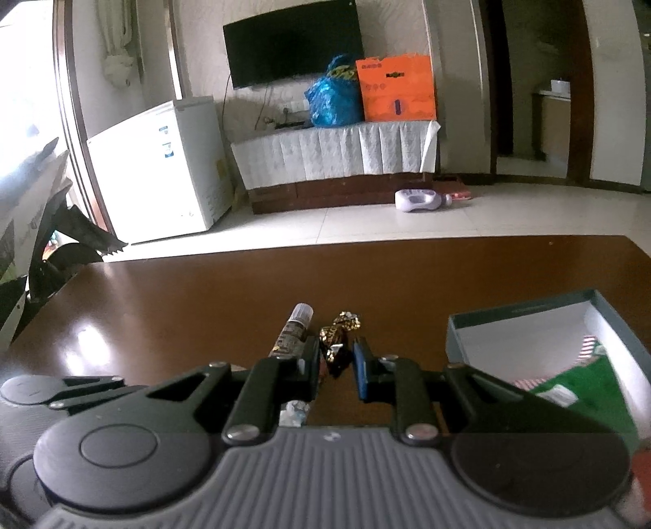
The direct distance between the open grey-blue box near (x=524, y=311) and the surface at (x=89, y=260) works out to 1.43 m.
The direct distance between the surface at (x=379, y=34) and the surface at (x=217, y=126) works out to 1.33 m.
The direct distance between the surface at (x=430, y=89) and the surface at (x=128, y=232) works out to 2.25 m.
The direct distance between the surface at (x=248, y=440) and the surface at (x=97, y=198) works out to 2.48 m.
